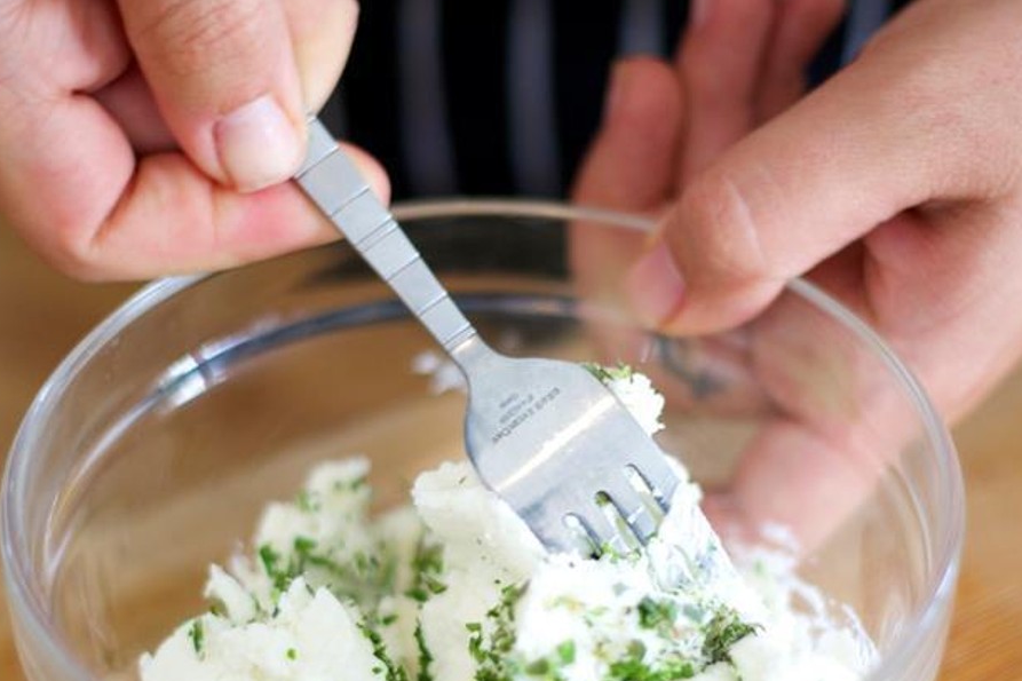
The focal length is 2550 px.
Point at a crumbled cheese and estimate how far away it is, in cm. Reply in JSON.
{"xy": [496, 642], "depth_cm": 38.2}
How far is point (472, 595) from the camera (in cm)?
39.3
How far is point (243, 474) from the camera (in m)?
0.477
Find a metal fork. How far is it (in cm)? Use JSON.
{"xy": [513, 398], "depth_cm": 40.5}
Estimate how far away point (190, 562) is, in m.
0.459
